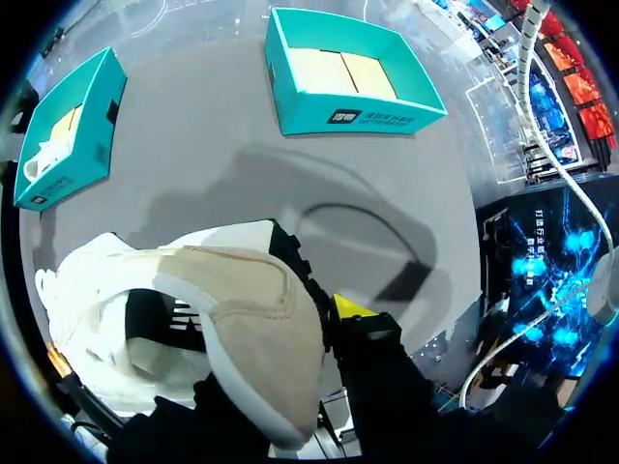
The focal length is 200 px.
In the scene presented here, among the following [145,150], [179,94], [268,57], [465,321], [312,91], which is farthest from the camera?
[465,321]

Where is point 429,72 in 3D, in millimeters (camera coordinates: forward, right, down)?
(1812, 1516, -1967)

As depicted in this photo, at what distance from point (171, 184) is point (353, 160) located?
0.374m

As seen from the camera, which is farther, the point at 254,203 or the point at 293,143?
the point at 293,143

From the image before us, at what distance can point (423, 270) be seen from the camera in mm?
467

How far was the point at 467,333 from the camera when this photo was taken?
65.01 inches

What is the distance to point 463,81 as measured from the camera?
191.6 centimetres

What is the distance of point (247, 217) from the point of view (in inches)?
13.86

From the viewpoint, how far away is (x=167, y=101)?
308mm

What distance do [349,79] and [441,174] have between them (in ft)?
1.245

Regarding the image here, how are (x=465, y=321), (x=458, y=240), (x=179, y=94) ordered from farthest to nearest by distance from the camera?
(x=465, y=321) > (x=458, y=240) > (x=179, y=94)

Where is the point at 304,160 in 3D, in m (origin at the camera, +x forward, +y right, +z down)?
(0.392, -0.019, -0.121)

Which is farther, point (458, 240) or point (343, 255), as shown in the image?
point (458, 240)

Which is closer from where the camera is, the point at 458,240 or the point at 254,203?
the point at 254,203

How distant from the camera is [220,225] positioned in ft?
1.102

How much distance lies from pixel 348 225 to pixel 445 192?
0.354m

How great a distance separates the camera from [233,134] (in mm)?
353

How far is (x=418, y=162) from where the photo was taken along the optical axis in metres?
0.490

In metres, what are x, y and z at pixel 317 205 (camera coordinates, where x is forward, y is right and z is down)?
(0.393, 0.008, -0.033)

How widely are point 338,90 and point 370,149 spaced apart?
0.171m

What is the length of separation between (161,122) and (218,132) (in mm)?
144

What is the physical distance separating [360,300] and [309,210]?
21.6 cm

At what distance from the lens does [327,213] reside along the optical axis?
1.306ft
